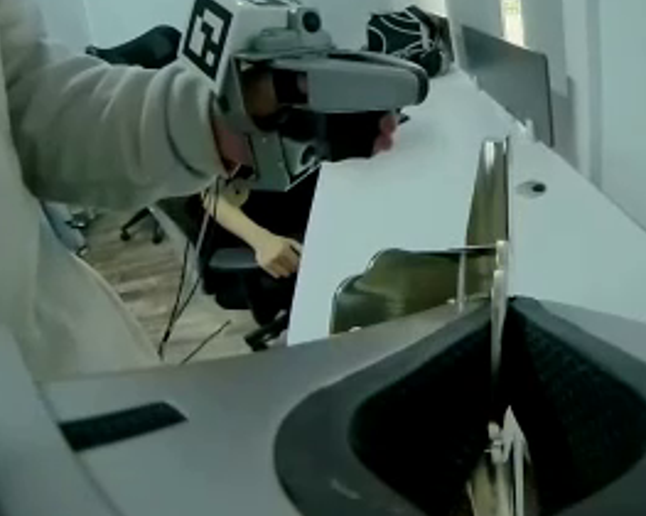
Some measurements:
How much distance lies between the surface at 450,43 and the surface at 433,106, point to point, in m? -> 0.65
Give me the depth of the surface at 463,210. Answer in m. -> 0.71
Tell me the distance between the camera and the surface at 566,156. Answer in m. -> 0.78
Of the surface at 433,106 and the surface at 450,43, which sits deeper in the scene? -> surface at 450,43
Need depth of the surface at 426,18 from the camera. Answer in m. -> 1.63
Find the distance between the surface at 558,143 and the camera. Answer in m. -> 0.79
What is the distance between the surface at 463,210 and the surface at 460,57, measured point to point, in m? -> 1.13
